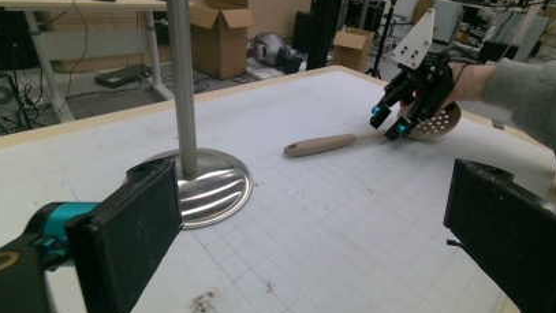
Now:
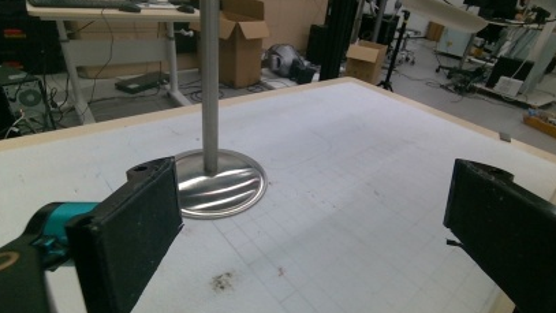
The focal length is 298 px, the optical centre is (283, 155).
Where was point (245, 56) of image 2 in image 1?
[229, 46]
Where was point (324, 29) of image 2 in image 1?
[310, 16]
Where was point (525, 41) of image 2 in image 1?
[510, 25]
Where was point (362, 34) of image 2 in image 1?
[349, 21]
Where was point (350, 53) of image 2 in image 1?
[337, 41]
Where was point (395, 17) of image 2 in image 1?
[381, 2]
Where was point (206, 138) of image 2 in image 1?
[183, 138]
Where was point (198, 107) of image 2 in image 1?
[173, 103]
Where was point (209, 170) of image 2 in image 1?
[188, 173]
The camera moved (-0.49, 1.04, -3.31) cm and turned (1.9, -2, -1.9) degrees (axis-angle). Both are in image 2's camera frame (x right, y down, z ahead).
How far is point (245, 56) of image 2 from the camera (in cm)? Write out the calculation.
Same point in image 1: (229, 46)
Lens distortion: small
Corrected for the turn = (229, 46) rotated by (-1.9, 2, 1.9) degrees = (244, 56)
Disparity in x = 244 - 245 = -1 px, too small to triangulate
Depth by eye ≈ 229.0 cm
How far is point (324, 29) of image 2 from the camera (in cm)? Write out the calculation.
Same point in image 1: (310, 16)
Lens distortion: small
Corrected for the turn = (310, 16) rotated by (-1.9, 2, 1.9) degrees = (324, 28)
Disparity in y = 28 - 29 = -1 px, too small to triangulate
Depth by eye ≈ 309.1 cm
